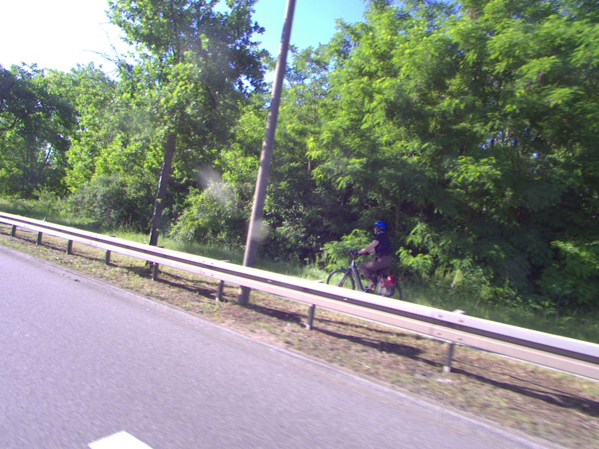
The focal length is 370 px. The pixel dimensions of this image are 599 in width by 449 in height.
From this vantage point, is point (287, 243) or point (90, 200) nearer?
point (287, 243)

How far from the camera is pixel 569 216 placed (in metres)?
11.1

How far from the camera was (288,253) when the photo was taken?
13.6m

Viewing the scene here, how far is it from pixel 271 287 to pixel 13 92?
17144 millimetres

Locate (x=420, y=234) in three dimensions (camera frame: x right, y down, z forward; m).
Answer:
(3.71, 0.30, 11.24)

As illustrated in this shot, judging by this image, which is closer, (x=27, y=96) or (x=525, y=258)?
(x=525, y=258)

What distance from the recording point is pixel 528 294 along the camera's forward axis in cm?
1024

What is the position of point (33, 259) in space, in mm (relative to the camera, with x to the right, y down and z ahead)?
(-6530, 837, 9093)

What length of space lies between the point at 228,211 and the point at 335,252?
6.50 meters

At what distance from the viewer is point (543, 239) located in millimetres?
12348

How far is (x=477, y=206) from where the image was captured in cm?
1167

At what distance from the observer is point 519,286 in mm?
10217

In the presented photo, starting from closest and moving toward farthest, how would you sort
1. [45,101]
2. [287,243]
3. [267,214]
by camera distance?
[287,243]
[267,214]
[45,101]

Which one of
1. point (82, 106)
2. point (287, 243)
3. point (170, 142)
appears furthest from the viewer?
point (287, 243)

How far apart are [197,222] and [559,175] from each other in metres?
14.1

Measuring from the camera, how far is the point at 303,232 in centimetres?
1321

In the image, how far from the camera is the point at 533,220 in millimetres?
11401

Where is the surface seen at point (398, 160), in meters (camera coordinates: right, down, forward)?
(2.54, -1.57, 9.46)

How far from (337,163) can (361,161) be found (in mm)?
1287

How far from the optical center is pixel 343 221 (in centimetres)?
1309

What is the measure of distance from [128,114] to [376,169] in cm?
609

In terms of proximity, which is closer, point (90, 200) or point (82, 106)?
point (82, 106)

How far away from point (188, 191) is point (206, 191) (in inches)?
57.3
